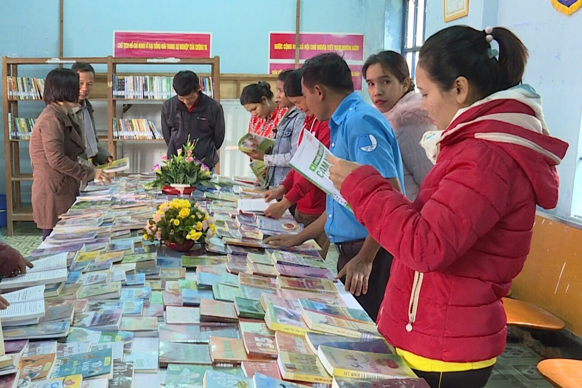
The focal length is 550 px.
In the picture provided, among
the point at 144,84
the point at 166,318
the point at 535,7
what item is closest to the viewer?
the point at 166,318

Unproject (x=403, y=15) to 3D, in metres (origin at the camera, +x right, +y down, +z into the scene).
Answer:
(1.29, -2.05, 6.36)

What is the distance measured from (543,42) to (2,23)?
19.4 feet

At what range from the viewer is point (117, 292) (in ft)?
5.88

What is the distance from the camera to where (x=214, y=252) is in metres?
2.36

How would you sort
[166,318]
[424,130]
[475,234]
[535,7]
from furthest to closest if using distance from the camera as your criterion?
[535,7]
[424,130]
[166,318]
[475,234]

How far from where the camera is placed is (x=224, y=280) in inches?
77.0

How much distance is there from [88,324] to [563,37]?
2933 millimetres

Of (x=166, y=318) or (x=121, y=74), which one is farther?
(x=121, y=74)

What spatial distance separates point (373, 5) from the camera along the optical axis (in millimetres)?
6648

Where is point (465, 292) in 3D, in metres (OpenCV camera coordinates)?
(0.38, 0.22, 1.21)

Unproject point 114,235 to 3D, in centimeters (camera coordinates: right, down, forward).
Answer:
(-81, 19, 255)

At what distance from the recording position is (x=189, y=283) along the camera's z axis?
195 centimetres

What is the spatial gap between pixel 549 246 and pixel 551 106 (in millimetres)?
832

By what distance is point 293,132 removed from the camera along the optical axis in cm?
379

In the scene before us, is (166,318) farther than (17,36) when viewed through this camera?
No

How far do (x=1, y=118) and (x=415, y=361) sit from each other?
656cm

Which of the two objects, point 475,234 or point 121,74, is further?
point 121,74

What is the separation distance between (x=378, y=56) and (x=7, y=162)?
5.04 meters

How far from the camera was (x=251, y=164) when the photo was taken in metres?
4.61

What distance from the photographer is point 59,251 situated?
227 cm

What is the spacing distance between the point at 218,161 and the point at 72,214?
8.90 ft

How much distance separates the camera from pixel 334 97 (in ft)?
7.25
